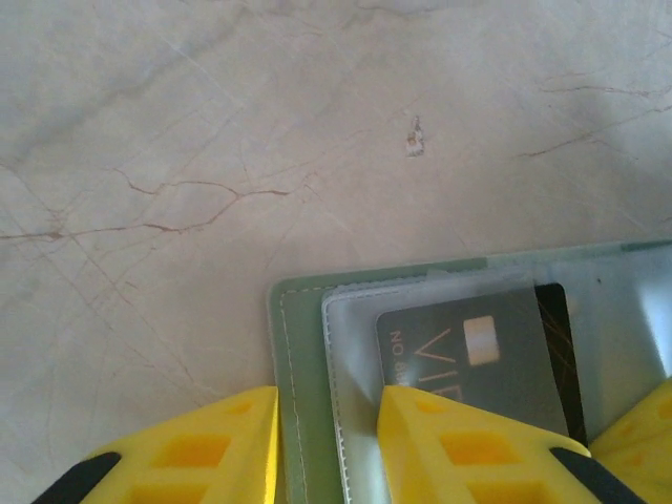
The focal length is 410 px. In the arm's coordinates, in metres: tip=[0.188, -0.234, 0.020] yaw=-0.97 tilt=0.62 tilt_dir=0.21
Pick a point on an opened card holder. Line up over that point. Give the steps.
Opened card holder: at (284, 356)
Where the gripper would land: (327, 403)
Error right in the image ≈ -0.011 m
Error up in the image ≈ 0.011 m
Image right, in the arm's axes = (cos(yaw), sin(yaw)) = (cos(-0.97), sin(-0.97)) = (0.565, -0.825)
Image up, in the arm's axes = (-sin(yaw), cos(yaw)) = (0.825, 0.565)
Move = error right × image right + error up × image up = -0.011 × (0.565, -0.825) + 0.011 × (0.825, 0.565) = (0.003, 0.015) m
Target = tip + move = (0.188, -0.234) + (0.003, 0.015) = (0.191, -0.219) m
Distance to move = √(0.003² + 0.015²) = 0.015 m
Already lined up (within 0.02 m)? 0.015 < 0.02, so yes
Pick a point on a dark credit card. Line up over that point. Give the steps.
Dark credit card: at (462, 362)
Where the gripper would land: (327, 403)
Error right in the image ≈ 0.034 m
Error up in the image ≈ 0.008 m
Image right, in the arm's axes = (cos(yaw), sin(yaw)) = (cos(-0.97), sin(-0.97)) = (0.565, -0.825)
Image up, in the arm's axes = (-sin(yaw), cos(yaw)) = (0.825, 0.565)
Move = error right × image right + error up × image up = 0.034 × (0.565, -0.825) + 0.008 × (0.825, 0.565) = (0.026, -0.024) m
Target = tip + move = (0.188, -0.234) + (0.026, -0.024) = (0.214, -0.258) m
Distance to move = √(0.026² + (-0.024)²) = 0.035 m
Already lined up (within 0.02 m)? 0.035 ≥ 0.02, so no
